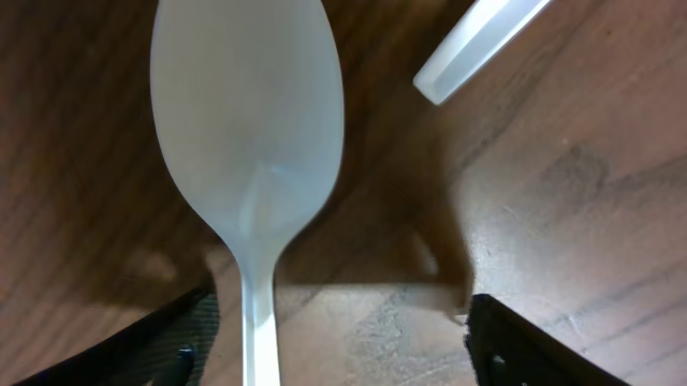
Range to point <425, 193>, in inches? Looks like 3.5 in.
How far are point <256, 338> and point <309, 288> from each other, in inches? ~0.9 in
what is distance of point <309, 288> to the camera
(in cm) Roughly 9.8 cm from the viewpoint.
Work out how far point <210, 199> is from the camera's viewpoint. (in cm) 8.6 cm.
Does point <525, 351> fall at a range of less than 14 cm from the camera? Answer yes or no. yes
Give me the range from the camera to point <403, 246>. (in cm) It's roughly 9.4 cm from the lens.
